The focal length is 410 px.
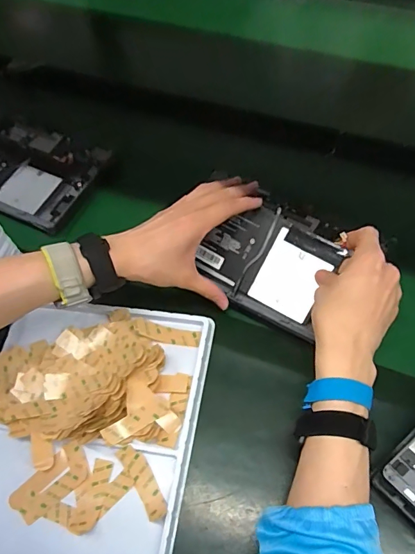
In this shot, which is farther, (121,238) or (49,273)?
(121,238)

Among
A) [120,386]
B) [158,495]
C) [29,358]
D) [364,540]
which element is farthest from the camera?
[29,358]

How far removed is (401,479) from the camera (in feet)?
1.103

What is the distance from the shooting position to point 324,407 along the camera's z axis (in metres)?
0.326

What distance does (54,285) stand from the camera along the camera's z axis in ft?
1.324

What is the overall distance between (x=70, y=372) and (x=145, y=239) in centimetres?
16.6

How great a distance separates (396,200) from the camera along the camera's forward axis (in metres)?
0.620

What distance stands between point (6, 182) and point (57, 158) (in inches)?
3.11

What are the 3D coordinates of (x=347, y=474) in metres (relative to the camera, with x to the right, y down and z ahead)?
(0.113, 0.157, 0.297)

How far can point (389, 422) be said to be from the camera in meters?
0.397

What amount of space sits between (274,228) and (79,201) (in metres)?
0.287

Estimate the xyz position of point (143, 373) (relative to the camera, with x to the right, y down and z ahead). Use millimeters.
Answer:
(-69, 109, 444)

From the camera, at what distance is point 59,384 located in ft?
1.465

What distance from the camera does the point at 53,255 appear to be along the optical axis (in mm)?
419

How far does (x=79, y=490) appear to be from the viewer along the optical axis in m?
0.393

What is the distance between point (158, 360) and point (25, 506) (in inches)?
8.15

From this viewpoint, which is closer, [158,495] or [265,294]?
[158,495]

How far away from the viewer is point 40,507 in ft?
1.270

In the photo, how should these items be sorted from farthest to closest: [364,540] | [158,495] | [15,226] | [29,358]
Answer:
1. [15,226]
2. [29,358]
3. [158,495]
4. [364,540]

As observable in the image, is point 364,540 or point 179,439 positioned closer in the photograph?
point 364,540

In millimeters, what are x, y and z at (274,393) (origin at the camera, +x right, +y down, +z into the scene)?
(75, 132, 438)

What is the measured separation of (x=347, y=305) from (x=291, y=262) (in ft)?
0.404

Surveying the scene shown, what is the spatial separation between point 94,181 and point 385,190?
1.337ft
